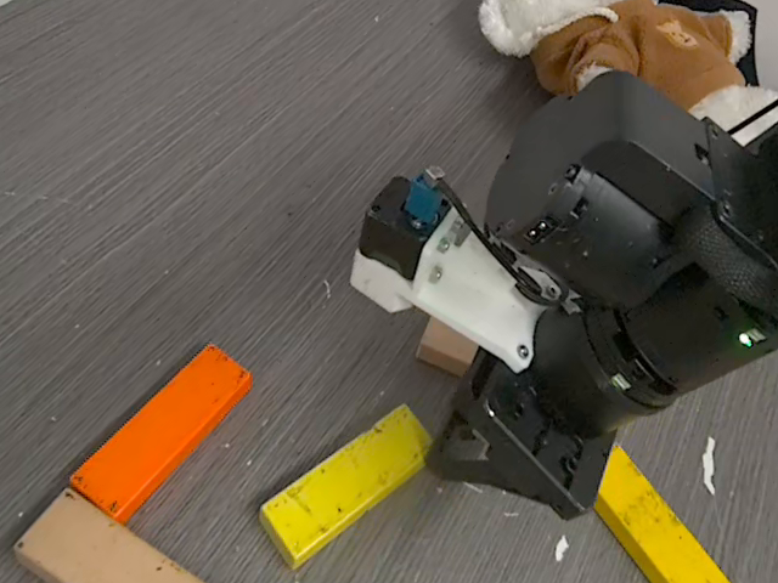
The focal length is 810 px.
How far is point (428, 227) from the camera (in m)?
0.342
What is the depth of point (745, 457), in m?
0.497
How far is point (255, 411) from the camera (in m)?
0.431
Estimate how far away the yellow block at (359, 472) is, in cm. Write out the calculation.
True size ≈ 9.1 cm
Edge pixels: (275, 540), (421, 424)
Size in pixels = √((421 - 275)² + (540 - 424)²) = 186 px
Distance from the camera = focal length × true size / size in pixels = 810 × 9.1 / 186 = 39.6 cm
